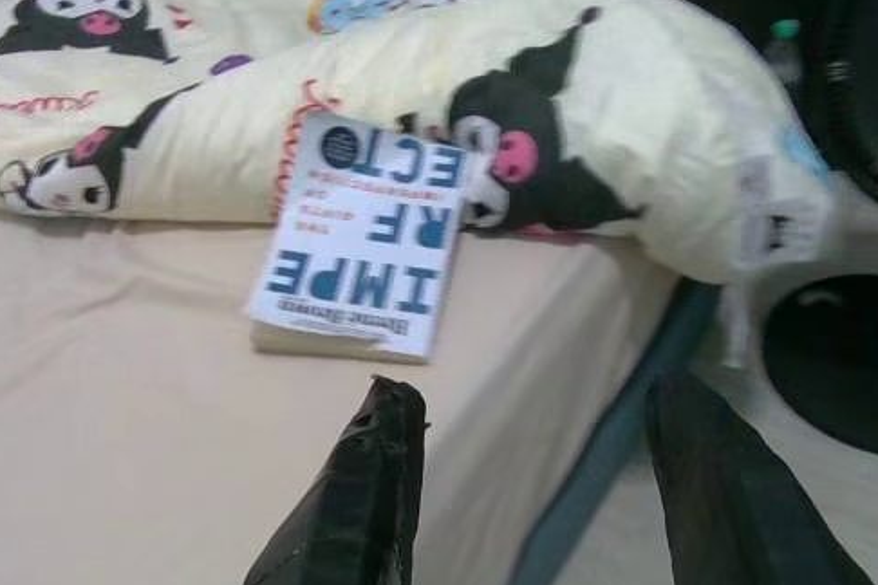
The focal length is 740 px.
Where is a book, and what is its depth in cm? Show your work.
Position in the image: (353, 280)
Opposite edges: (279, 227), (450, 268)
Size in pixels = sqrt((450 - 279)**2 + (268 - 227)**2) = 176 px
Real size ~ 14.4 cm
Depth = focal length * real size / size in pixels = 740 * 14.4 / 176 = 60.5 cm
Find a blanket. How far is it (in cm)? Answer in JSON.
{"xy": [149, 82], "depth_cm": 82.9}
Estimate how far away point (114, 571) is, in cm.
46.5
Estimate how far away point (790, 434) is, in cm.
95.1
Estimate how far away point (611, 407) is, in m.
0.762
